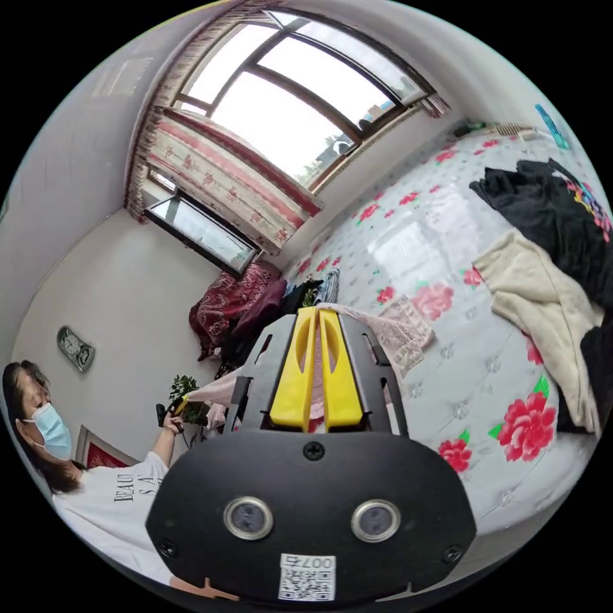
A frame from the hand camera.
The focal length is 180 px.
Query: Along the viewing direction, how far away is pixel column 353, row 170 in metres?
Result: Close to 1.17 m.
Query: Calculate the distance from pixel column 193, row 237 to pixel column 422, row 381. Use metres.
Result: Roughly 2.21 m.
Query: Straight-line distance, pixel column 307, row 245 to pixel column 263, row 208 in metres?
Result: I'd say 0.58 m.
Query: Would you say pixel column 422, row 381 is behind pixel column 244, row 283, depth-wise, from the camera's view?
Result: No.
Query: What's the camera depth reading for pixel column 193, row 237 in metres?
Result: About 1.62 m.
Query: what depth is pixel column 307, row 245 at
Use metres.
Result: Somewhere near 1.79 m.
Query: Please estimate how far pixel column 244, row 283 lies from pixel column 187, row 286. Use metres.
Result: Just about 0.72 m.
